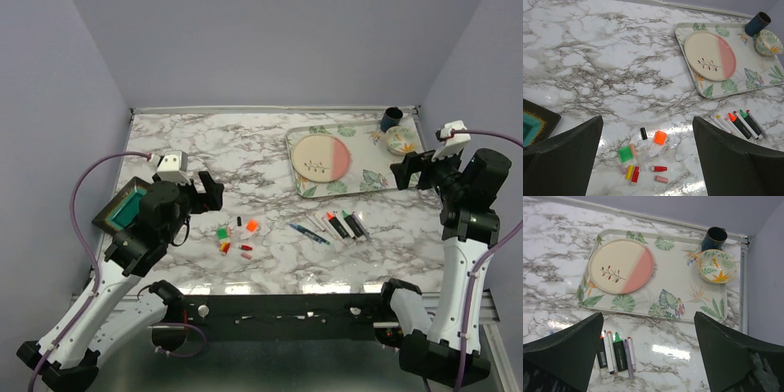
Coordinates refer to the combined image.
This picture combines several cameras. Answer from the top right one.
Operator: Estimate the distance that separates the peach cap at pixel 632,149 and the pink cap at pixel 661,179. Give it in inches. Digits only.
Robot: 3.8
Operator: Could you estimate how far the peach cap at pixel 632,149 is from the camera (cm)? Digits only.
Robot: 38.5
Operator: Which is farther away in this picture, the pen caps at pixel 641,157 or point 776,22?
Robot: point 776,22
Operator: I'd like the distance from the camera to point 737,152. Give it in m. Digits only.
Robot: 0.071
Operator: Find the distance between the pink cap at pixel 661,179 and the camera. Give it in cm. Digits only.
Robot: 38.0
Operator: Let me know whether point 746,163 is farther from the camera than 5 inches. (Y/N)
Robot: N
